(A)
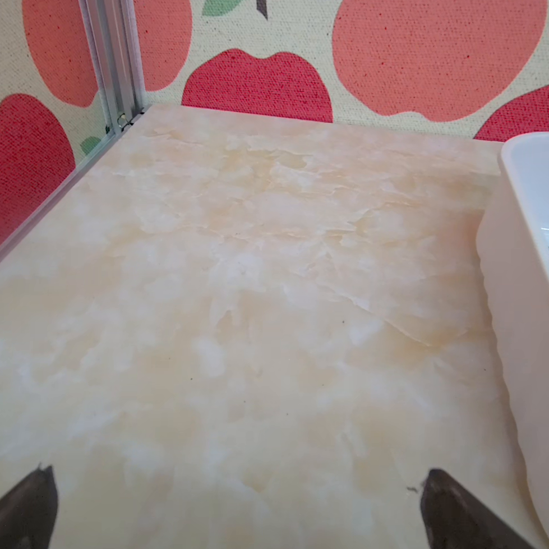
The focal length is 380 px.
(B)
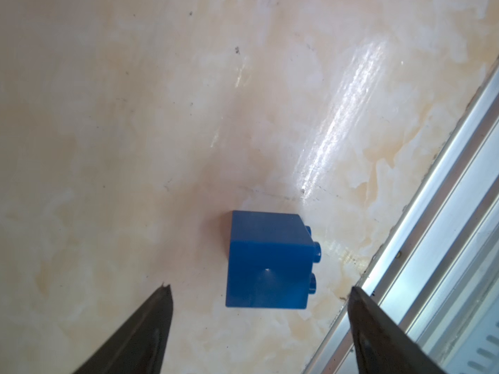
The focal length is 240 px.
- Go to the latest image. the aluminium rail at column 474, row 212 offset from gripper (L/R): Right: 0.13 meters
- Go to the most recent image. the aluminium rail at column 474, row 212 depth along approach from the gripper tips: 0.05 meters
